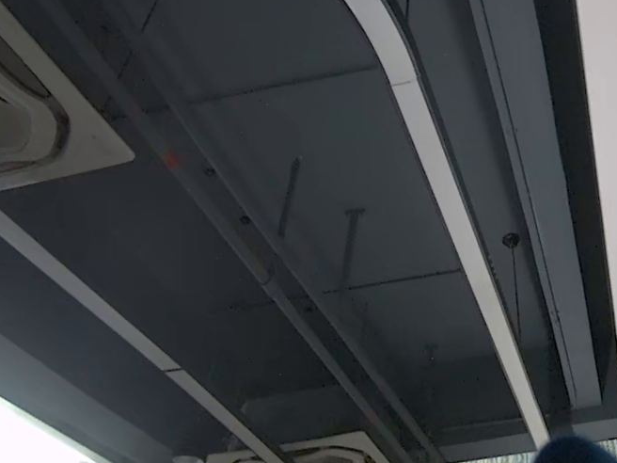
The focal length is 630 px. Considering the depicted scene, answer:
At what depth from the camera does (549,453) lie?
0.287ft

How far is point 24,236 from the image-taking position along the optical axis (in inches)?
96.81

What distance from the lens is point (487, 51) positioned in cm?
217.5

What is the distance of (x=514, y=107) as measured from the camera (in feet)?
7.692

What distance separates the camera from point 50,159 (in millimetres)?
2330

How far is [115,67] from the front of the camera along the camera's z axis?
2295 mm

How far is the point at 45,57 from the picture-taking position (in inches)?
80.55

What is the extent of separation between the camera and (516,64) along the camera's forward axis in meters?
2.203
